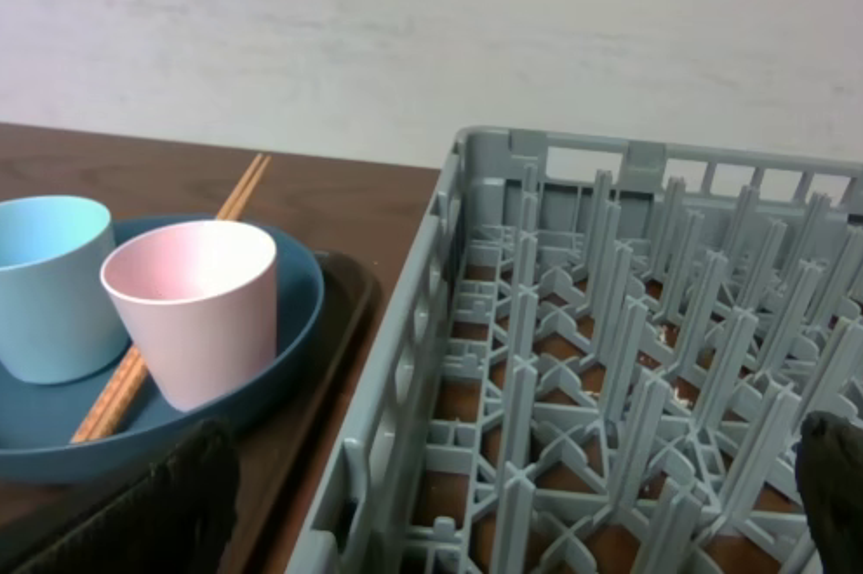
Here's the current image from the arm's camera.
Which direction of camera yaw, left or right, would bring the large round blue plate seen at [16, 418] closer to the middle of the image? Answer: left
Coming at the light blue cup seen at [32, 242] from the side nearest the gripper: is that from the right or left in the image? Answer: right
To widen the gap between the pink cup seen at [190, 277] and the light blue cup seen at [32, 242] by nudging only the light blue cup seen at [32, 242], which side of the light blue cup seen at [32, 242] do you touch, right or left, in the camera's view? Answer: right
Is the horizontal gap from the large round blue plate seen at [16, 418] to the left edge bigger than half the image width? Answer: no
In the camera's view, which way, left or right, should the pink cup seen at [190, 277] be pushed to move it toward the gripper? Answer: right
